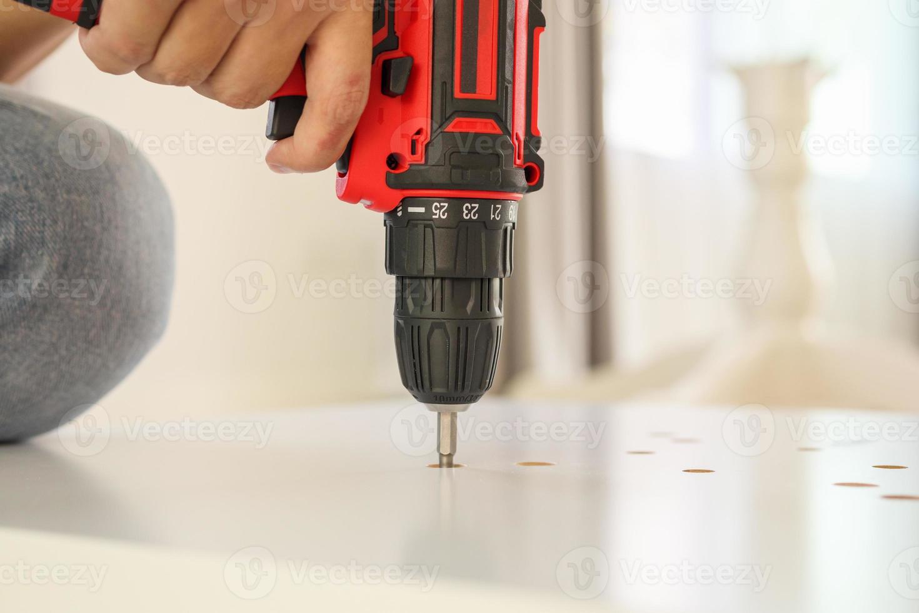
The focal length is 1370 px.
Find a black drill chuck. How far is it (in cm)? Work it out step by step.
Pixel: (449, 293)
Edge pixels: (445, 403), (452, 199)
Span in the image = √((452 - 445)² + (403 - 199)²) = 204 px
True span ≈ 7.8 cm
Depth = focal length × true span / span in the image = 1370 × 7.8 / 204 = 52.4 cm
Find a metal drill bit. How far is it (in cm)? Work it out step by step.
Pixel: (447, 438)
Edge pixels: (447, 411), (447, 468)
Span in the image = 468 - 411 = 57 px
True span ≈ 2.3 cm
Depth = focal length × true span / span in the image = 1370 × 2.3 / 57 = 55.3 cm
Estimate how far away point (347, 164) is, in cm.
52.8
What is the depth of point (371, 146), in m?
0.525
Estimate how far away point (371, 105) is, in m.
0.524
